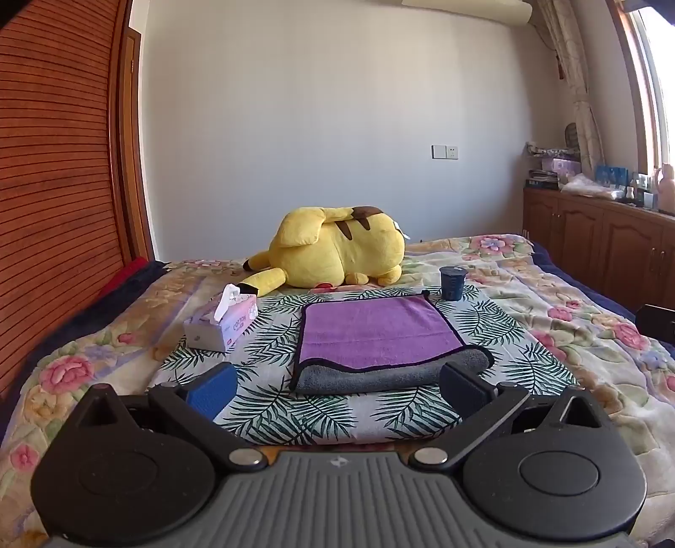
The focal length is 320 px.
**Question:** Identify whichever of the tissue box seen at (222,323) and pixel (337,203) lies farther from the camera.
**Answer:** pixel (337,203)

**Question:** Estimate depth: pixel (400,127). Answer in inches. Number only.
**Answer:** 64.3

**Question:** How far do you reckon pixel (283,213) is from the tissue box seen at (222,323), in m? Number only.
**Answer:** 1.403

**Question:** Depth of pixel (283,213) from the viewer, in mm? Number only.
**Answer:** 1808

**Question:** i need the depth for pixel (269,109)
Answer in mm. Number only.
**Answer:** 1573

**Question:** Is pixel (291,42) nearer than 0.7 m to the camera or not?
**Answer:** nope

